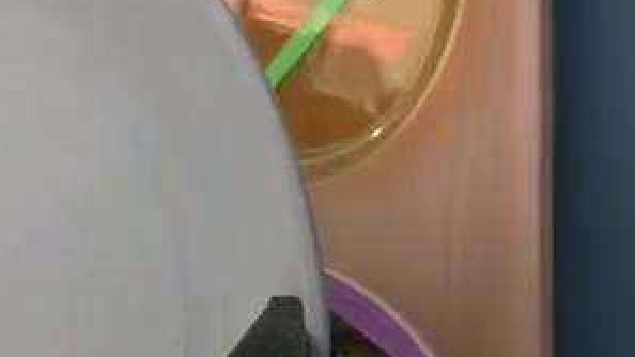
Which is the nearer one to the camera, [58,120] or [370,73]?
[58,120]

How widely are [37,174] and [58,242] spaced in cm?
1.5

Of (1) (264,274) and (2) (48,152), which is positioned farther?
(2) (48,152)

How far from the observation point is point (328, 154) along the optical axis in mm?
307

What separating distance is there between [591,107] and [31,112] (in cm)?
22.5

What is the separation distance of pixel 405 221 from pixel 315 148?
5.5cm

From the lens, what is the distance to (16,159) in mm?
138

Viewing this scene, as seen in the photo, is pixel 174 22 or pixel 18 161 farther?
pixel 18 161

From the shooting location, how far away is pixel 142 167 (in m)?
0.13

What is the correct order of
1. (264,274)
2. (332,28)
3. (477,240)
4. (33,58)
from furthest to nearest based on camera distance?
1. (332,28)
2. (477,240)
3. (33,58)
4. (264,274)

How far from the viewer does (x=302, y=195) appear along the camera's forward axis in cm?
9.6

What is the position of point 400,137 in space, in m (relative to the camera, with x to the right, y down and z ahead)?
(0.033, -0.016, 0.292)

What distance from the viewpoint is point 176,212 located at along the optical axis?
125mm

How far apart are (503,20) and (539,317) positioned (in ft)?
0.36

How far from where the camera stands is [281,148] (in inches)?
3.80

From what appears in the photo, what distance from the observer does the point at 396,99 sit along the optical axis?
11.32 inches

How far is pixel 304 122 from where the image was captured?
1.053 ft

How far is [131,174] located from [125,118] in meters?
0.01

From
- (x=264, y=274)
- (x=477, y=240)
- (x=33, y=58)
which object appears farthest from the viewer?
(x=477, y=240)

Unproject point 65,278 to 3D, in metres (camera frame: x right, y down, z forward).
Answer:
(-0.052, 0.021, 0.136)

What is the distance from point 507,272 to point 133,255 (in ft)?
0.54

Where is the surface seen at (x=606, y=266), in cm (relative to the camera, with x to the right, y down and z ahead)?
(10.9, 3.4, 27.8)

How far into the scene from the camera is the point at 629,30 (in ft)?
0.93
